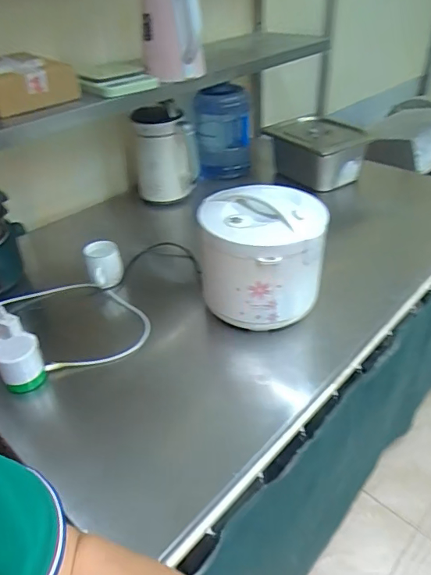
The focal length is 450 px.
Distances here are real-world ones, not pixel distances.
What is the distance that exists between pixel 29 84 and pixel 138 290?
58.7 cm

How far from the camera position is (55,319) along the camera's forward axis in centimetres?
109.0

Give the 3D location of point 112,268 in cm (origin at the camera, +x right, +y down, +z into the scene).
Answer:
(-25.5, -4.8, 112.5)

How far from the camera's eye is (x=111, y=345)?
1.089m

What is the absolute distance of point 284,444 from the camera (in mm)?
775

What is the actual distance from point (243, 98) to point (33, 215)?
2.788ft

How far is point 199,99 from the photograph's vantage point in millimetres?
1557

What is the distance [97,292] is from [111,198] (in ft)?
1.885

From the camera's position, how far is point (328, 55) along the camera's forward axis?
1635 millimetres

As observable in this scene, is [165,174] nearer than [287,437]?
No

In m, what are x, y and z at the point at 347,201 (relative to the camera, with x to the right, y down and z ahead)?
(0.448, -0.292, 1.530)

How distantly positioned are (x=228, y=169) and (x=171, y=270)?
2.087 ft

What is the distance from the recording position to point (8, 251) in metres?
1.124

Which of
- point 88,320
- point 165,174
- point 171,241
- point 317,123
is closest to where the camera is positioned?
point 88,320

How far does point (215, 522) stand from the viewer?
0.675 meters

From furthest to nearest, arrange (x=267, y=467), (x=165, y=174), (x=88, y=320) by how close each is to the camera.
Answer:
(x=165, y=174) > (x=88, y=320) > (x=267, y=467)

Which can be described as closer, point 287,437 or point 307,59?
point 287,437

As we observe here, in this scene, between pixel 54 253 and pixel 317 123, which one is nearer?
pixel 54 253

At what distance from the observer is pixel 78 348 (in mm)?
1072

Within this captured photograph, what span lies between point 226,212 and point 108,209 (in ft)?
2.543

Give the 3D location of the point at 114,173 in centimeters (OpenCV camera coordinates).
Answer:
(-35.0, -39.6, 156.5)

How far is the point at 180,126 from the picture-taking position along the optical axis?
1391mm

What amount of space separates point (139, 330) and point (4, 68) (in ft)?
2.273
